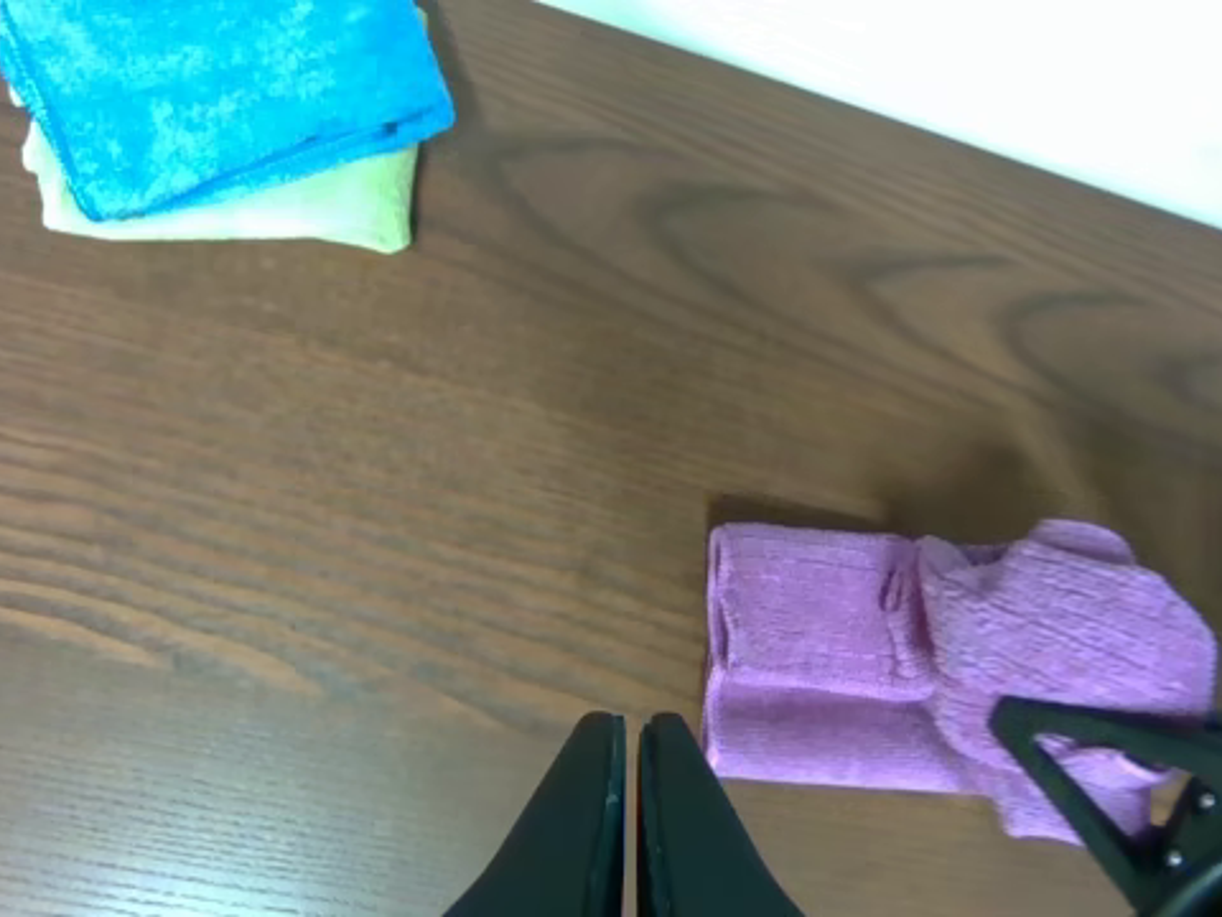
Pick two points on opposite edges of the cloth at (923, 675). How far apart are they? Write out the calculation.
Real size ~ 17.7 cm
Edges: (708, 668), (1211, 686)
Apparent size = sqrt((1211 - 708)**2 + (686 - 668)**2) = 503 px
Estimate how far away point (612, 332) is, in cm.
39.4
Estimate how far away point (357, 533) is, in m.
0.349
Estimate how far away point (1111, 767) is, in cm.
27.3
